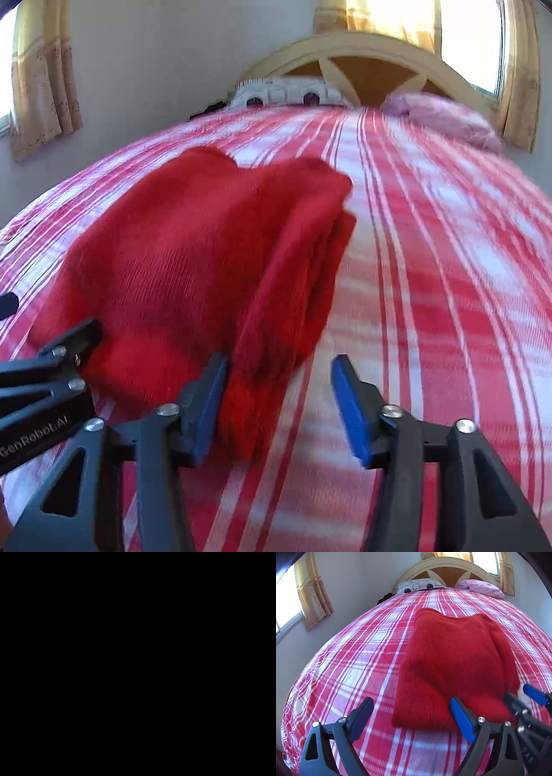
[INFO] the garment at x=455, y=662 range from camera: 12.5 cm.
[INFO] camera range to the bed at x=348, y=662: 23.7 cm.
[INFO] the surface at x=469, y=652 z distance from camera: 12.6 cm.
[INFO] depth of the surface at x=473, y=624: 15.7 cm.
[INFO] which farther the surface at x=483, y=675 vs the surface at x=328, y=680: The surface at x=328, y=680.
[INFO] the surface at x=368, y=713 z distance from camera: 9.5 cm.
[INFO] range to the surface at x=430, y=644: 14.1 cm.
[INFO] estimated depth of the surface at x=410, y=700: 11.0 cm.
